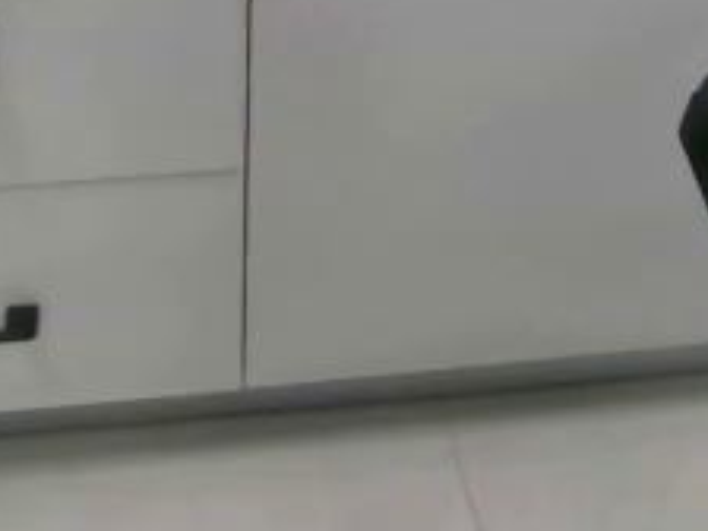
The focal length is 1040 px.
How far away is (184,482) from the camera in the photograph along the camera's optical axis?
811mm

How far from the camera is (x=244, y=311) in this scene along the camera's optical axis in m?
0.696

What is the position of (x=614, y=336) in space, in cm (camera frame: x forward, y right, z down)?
(80.8, 19.1, 5.1)

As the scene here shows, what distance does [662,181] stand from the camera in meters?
0.694

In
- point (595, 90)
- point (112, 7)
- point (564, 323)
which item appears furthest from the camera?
point (564, 323)

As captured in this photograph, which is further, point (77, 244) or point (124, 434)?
point (124, 434)

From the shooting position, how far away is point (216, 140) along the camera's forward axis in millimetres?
588

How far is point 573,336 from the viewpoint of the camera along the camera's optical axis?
79.7 centimetres

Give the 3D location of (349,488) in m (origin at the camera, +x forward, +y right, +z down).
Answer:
(0.826, -0.008, 0.172)

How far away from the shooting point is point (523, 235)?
0.703m

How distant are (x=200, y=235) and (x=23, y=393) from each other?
0.605 ft

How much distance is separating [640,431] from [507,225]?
0.287 m

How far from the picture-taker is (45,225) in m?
0.603

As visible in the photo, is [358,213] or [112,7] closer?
[112,7]

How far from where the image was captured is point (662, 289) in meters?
0.779

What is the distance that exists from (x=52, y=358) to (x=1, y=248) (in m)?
0.108

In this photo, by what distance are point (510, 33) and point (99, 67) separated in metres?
0.227

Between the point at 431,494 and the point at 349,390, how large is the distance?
0.335 feet

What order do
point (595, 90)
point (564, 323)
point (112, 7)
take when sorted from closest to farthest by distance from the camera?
point (112, 7), point (595, 90), point (564, 323)

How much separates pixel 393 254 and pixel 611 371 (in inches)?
12.18

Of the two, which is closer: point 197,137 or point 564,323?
point 197,137

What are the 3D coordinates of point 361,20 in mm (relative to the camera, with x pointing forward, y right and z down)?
(552, 2, -132)

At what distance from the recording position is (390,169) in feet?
2.080
